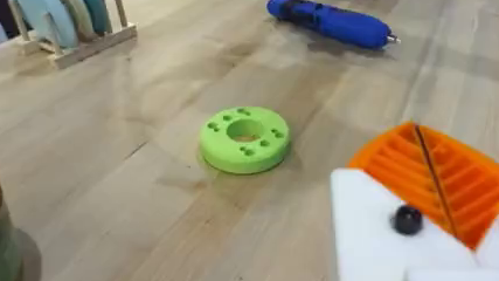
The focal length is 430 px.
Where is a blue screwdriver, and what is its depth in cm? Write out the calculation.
Position in the image: (354, 28)
Endpoints: (329, 37), (336, 8)
Apparent span = sqrt((336 - 329)^2 + (37 - 8)^2) = 30 px
Real span ≈ 4.2 cm
Depth = focal length * real span / apparent span = 430 * 4.2 / 30 = 60.2 cm
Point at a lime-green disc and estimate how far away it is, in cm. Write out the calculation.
Position in the image: (244, 135)
Endpoints: (200, 140), (289, 140)
Apparent span = 289 - 200 = 89 px
Real span ≈ 8.5 cm
Depth = focal length * real span / apparent span = 430 * 8.5 / 89 = 41.1 cm
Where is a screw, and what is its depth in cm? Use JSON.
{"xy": [408, 218], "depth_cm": 10.6}
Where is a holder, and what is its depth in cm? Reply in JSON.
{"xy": [63, 56], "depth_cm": 53.6}
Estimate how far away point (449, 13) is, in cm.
74.9
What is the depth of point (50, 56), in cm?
53.0
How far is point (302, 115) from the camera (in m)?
0.482
